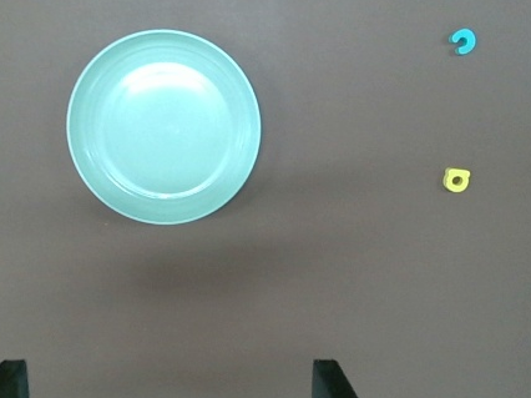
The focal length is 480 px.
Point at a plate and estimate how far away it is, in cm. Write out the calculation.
Position in the image: (163, 126)
Edge pixels: (66, 127), (259, 127)
Apparent size = 259 - 66 = 193 px
Real size ≈ 19.7 cm
Distance from the camera = focal length * real size / apparent size = 480 * 19.7 / 193 = 49.0 cm
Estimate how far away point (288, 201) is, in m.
0.532
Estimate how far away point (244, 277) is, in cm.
54.9
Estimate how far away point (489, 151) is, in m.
0.521
